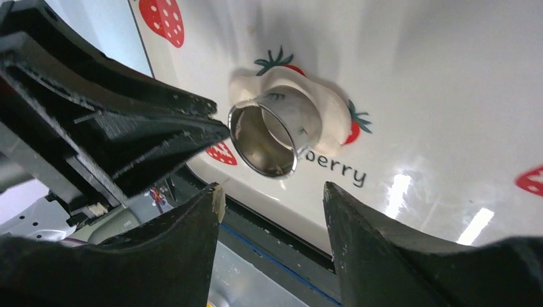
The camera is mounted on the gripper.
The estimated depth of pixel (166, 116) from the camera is 0.164 m.
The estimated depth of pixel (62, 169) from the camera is 0.146 m.
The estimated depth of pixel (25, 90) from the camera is 0.115 m.
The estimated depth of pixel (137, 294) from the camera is 0.061 m.
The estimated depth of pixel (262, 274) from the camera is 0.444 m.
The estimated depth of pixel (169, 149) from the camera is 0.182 m.
